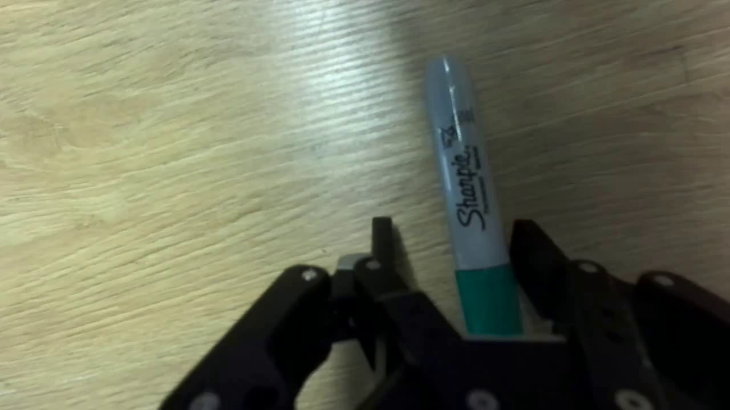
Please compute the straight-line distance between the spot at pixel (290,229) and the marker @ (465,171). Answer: Around 81mm
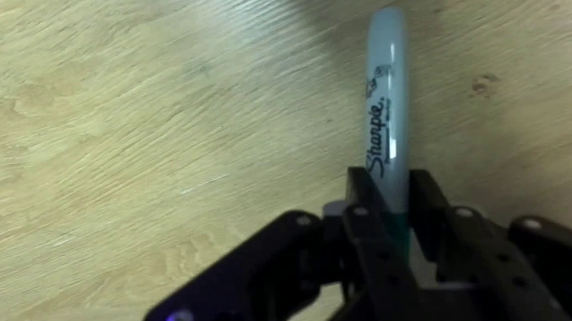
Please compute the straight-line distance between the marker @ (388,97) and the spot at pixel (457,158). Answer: Around 162mm
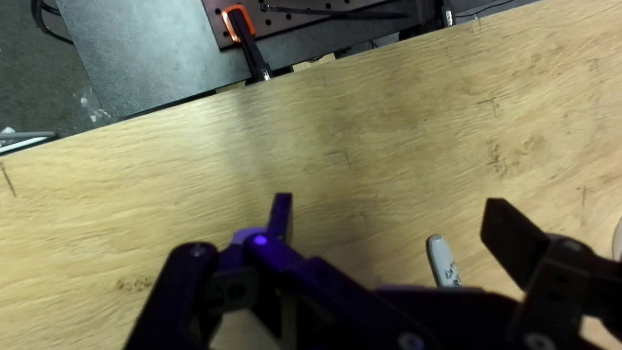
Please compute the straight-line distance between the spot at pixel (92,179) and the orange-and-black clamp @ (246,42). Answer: Around 227mm
